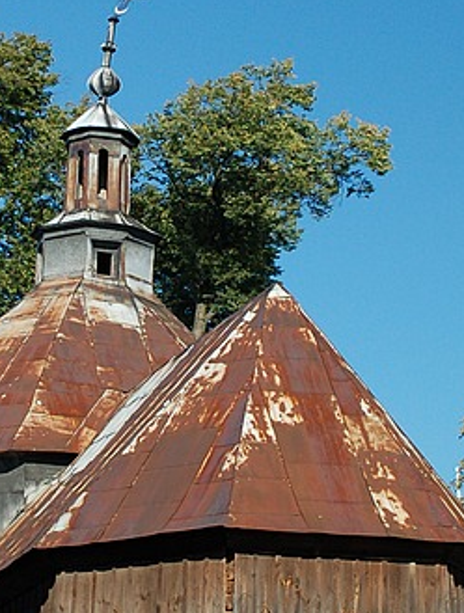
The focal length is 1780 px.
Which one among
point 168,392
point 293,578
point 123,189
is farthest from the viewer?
point 123,189

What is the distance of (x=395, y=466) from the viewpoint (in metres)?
22.3

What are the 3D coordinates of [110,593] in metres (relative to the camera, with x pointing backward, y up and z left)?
(-21.62, -3.50, 1.48)

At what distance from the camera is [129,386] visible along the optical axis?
101 feet

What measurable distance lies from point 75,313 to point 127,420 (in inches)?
260

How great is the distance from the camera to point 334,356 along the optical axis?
2367 centimetres

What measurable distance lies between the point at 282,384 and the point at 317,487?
1.82 metres

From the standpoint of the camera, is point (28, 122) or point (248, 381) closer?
point (248, 381)

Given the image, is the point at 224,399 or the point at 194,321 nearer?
the point at 224,399

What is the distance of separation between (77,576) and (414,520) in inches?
167

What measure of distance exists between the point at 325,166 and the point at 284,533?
22780mm

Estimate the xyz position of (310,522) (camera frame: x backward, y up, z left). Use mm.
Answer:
(-20779, -2528, -915)

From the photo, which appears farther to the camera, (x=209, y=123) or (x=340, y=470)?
(x=209, y=123)

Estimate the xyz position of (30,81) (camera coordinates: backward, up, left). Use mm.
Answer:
(-40500, 5143, 4591)

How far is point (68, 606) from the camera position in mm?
21928

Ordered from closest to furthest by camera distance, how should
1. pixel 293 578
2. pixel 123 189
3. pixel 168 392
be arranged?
pixel 293 578, pixel 168 392, pixel 123 189

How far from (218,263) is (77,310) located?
888 centimetres

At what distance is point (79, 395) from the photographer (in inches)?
1190

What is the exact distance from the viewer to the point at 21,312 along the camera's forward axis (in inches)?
1319

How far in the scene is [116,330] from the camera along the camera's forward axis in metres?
32.7

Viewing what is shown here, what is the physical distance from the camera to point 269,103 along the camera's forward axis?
41932 mm

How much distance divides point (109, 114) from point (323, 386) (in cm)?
1519

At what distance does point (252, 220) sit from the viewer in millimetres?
41409
